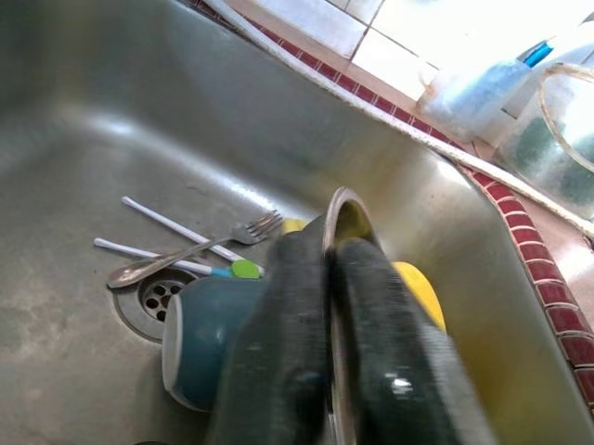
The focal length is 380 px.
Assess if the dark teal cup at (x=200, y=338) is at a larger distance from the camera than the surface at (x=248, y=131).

No

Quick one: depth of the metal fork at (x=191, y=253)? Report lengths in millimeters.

315 millimeters

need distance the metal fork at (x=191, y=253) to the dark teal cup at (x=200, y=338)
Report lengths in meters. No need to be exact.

0.13 meters

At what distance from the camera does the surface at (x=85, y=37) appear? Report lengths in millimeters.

300 millimeters

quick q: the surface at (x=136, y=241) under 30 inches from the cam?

Yes

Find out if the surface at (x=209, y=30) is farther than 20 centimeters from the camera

Yes

